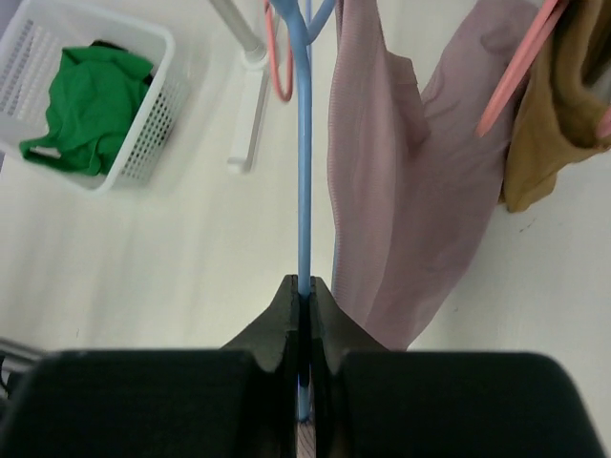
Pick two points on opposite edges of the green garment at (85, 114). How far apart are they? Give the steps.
Physical size ≈ 20.1 cm
Endpoints: (60, 170), (114, 50)
Size in the image = sqrt((114 - 60)^2 + (170 - 50)^2) = 132 px
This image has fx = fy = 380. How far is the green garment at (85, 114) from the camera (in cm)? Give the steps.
Depth = focal length * physical size / size in the image = 380 * 20.1 / 132 = 57.9 cm
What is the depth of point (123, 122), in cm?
55.3
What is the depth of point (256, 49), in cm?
54.1
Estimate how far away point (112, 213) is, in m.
0.63
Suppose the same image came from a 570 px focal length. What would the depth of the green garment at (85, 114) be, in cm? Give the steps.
Depth = focal length * physical size / size in the image = 570 * 20.1 / 132 = 86.8 cm
